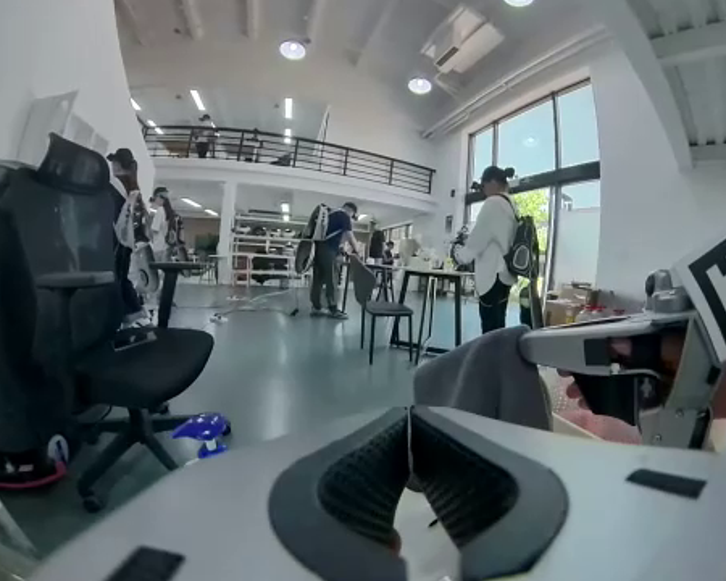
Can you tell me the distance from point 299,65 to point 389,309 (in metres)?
6.50

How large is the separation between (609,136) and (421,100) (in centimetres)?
487.5

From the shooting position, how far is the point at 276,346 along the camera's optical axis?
2.10m

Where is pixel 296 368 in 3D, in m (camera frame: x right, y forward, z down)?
(-0.486, 1.712, 0.558)

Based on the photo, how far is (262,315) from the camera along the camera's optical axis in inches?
120.21

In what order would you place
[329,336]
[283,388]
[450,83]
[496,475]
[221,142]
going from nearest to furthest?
1. [496,475]
2. [283,388]
3. [329,336]
4. [450,83]
5. [221,142]

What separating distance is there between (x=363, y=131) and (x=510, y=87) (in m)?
3.62

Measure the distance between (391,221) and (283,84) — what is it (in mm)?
4784

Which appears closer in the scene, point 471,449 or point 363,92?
point 471,449

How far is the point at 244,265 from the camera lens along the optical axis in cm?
555.2

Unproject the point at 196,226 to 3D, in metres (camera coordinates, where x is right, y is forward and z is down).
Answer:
(-4.079, 5.375, -1.494)

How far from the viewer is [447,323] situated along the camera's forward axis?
3.07 metres

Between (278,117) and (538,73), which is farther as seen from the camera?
(278,117)

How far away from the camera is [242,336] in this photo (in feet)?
7.42

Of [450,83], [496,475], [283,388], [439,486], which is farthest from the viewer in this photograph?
[450,83]

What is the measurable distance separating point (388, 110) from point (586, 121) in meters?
4.74

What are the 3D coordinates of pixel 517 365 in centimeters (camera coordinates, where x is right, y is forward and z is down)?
(11.8, 16.2, 6.0)

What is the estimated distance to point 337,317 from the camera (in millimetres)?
3164

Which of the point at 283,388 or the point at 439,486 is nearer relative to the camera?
the point at 439,486

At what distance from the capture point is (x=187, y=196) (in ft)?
16.82

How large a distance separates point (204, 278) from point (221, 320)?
329.0 centimetres

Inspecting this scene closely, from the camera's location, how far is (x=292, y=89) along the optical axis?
16.120ft

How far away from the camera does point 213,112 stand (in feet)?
15.92
